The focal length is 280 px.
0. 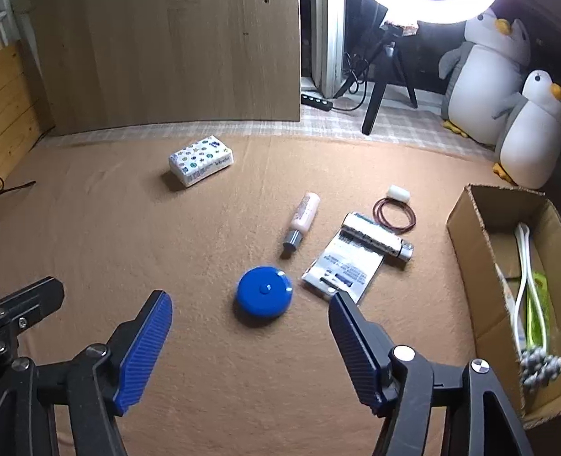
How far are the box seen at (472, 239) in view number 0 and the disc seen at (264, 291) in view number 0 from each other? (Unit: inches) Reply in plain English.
Measured in 3D, the distance from the box seen at (472, 239) in view number 0 to the disc seen at (264, 291) in view number 0 is 8.8 inches.
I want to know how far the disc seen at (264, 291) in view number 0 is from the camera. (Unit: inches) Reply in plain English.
The depth of the disc seen at (264, 291) in view number 0 is 9.8 inches.
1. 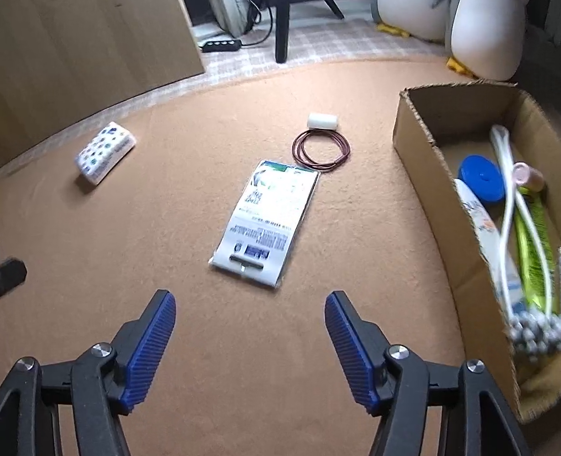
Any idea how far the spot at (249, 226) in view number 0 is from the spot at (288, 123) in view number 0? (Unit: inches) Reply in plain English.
From the spot at (249, 226) in view number 0 to the spot at (288, 123) in view number 0 it is 9.2 inches.
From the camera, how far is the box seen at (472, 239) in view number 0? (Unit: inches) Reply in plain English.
The picture puts the box seen at (472, 239) in view number 0 at a depth of 9.7 inches.
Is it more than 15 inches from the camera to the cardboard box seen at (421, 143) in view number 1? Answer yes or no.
no
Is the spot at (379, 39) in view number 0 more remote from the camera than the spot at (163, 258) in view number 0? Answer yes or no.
yes
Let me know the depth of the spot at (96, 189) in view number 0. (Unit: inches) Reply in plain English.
From where the picture was taken, the spot at (96, 189) in view number 0 is about 14.0 inches away.
